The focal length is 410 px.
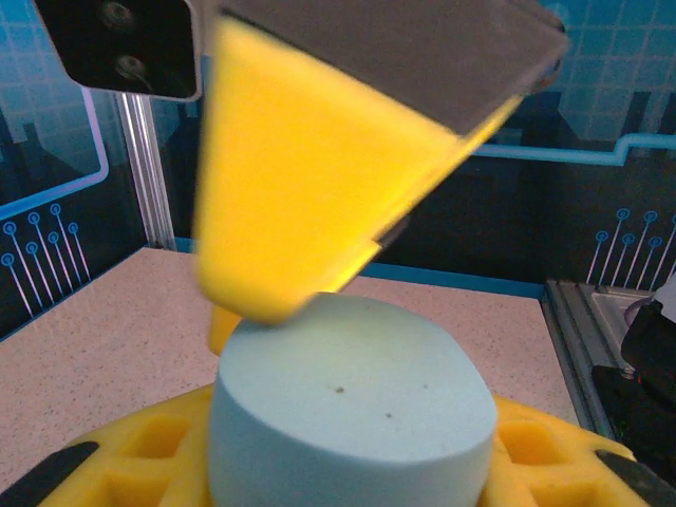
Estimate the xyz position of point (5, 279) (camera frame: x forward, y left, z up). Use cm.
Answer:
(55.6, 45.4, -3.6)

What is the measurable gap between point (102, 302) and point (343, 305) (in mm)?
648

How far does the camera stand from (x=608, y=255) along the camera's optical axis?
632 mm

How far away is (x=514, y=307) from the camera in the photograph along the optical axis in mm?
607

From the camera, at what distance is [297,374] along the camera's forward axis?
0.056m

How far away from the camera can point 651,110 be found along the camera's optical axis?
54.2cm

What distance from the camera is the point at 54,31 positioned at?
117mm

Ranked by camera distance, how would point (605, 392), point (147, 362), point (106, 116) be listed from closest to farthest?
point (605, 392), point (147, 362), point (106, 116)

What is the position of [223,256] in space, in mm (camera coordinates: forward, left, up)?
(60, 17, 0)

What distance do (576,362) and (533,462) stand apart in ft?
1.685

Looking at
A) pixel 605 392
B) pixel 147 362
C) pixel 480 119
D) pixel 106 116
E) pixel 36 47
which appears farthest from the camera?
pixel 106 116

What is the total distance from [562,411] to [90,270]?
722mm

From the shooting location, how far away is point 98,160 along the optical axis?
0.679m

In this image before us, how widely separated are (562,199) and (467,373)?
0.647 metres

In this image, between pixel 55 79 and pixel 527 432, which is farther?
pixel 55 79

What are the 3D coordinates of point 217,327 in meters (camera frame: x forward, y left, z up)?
(0.115, 0.034, -0.021)

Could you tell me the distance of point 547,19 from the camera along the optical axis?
0.218 feet

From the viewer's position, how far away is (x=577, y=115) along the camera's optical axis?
56.7 centimetres

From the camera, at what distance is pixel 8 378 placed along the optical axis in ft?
1.557

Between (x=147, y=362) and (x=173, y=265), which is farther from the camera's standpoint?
(x=173, y=265)

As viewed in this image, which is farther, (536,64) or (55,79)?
(55,79)

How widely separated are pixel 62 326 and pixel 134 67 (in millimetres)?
559

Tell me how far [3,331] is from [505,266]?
29.75 inches
